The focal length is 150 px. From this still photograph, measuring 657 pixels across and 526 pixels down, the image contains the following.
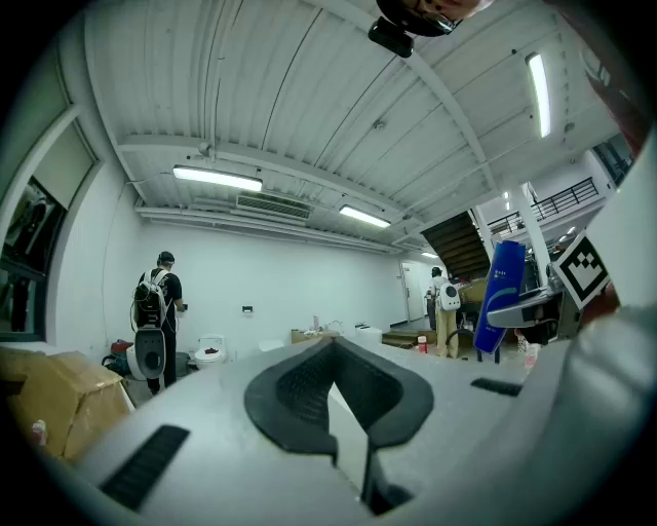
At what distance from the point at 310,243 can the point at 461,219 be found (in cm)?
377.4

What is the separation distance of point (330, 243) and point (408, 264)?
337.7cm

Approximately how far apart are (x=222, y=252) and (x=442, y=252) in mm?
5502

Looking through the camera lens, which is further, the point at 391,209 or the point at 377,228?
the point at 377,228

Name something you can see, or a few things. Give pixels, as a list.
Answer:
- blue bottle [503,293]

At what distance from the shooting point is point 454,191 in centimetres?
247.2

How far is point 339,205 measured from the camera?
2936mm

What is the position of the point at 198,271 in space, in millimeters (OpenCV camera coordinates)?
(-2343, 209, 2267)

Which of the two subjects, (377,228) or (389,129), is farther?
(377,228)

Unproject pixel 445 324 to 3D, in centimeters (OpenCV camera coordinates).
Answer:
(179.2, 100.7, 200.7)

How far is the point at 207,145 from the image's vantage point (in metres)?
1.120

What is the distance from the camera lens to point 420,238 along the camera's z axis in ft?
13.229

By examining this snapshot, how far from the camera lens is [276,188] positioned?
2328 mm

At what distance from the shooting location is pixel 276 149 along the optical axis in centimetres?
166.3

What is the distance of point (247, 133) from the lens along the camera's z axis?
1372 mm

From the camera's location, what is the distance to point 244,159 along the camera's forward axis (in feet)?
5.001

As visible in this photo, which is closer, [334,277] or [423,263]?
[334,277]

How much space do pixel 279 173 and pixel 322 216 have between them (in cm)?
138.6
